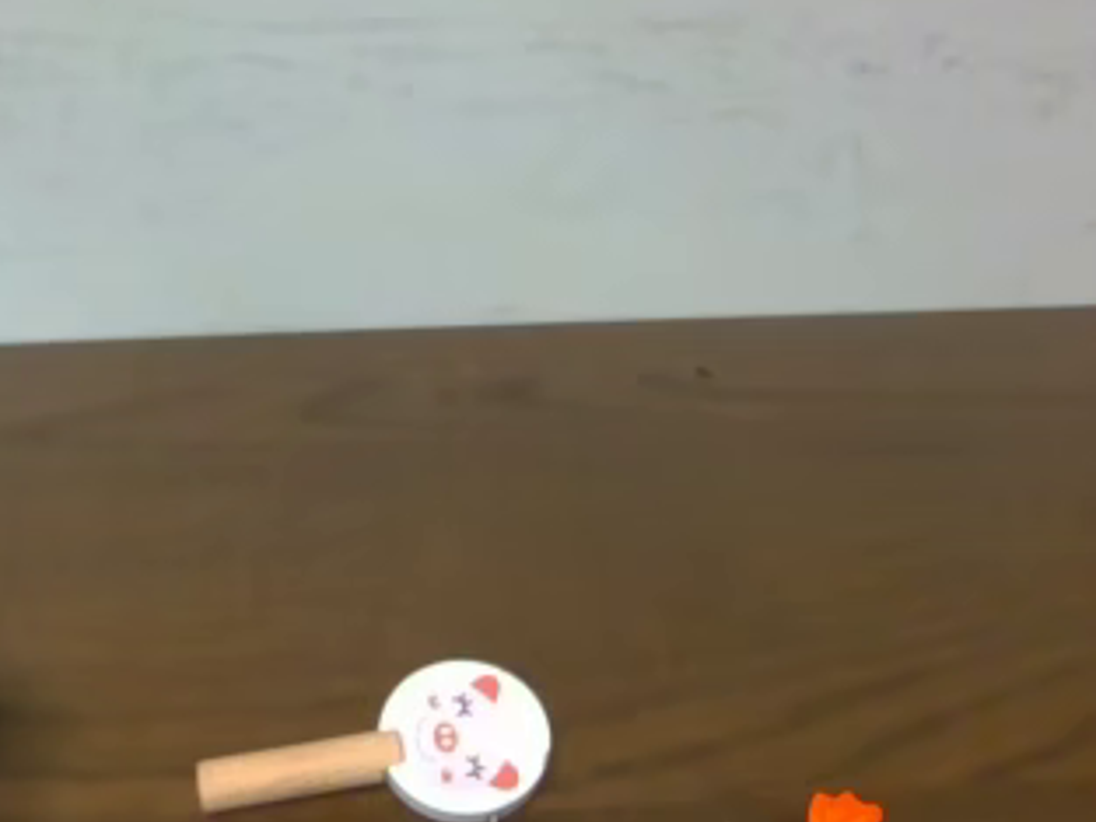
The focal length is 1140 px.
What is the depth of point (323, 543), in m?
0.444
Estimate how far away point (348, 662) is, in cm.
38.3
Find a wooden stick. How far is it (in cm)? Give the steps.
Location: (330, 764)
Edges: (197, 787), (401, 753)
Apparent size = √((401 - 197)² + (787 - 753)²) = 207 px
Physical size ≈ 5.8 cm
Depth = focal length · physical size / apparent size = 1140 · 5.8 / 207 = 31.9 cm
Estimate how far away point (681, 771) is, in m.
0.338
